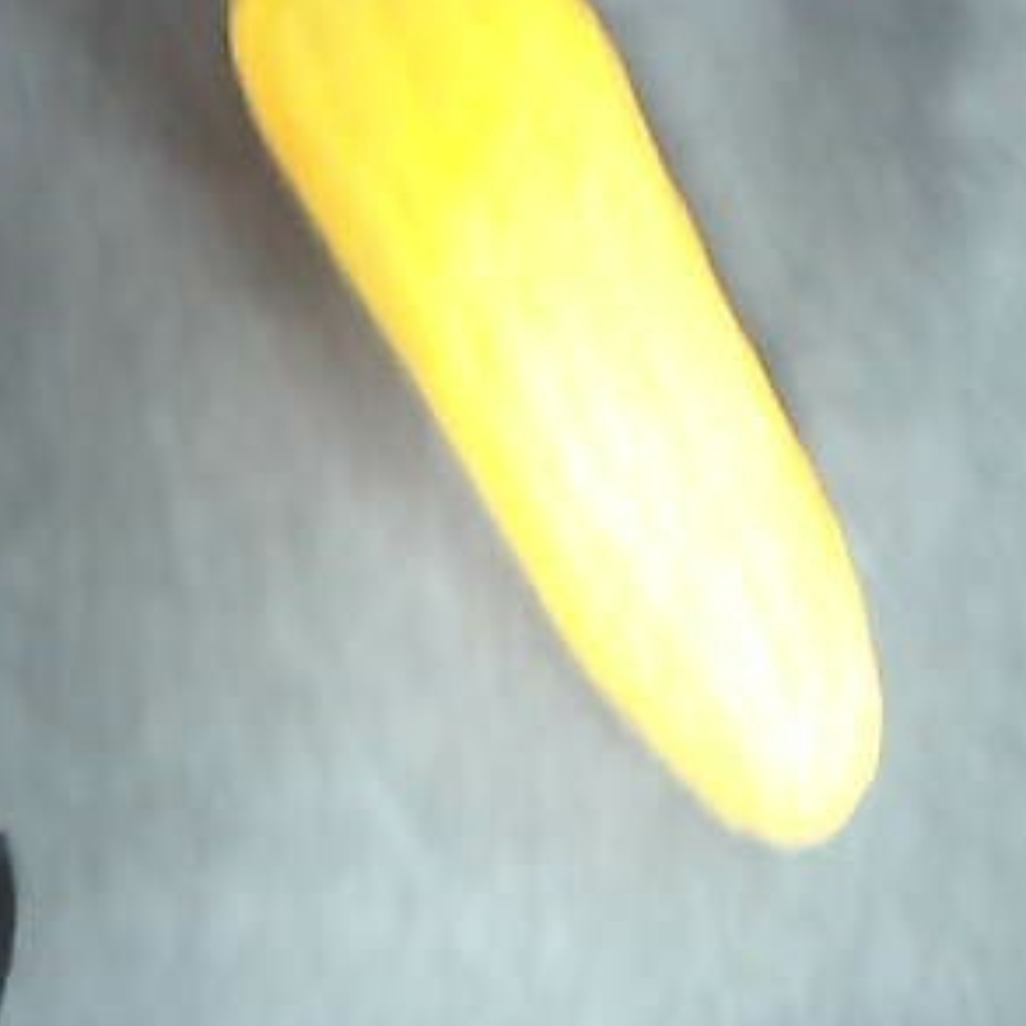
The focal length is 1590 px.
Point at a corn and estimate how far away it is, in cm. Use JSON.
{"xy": [555, 327], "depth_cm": 18.6}
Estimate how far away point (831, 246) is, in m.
0.234
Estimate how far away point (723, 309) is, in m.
0.199
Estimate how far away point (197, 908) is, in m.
0.225
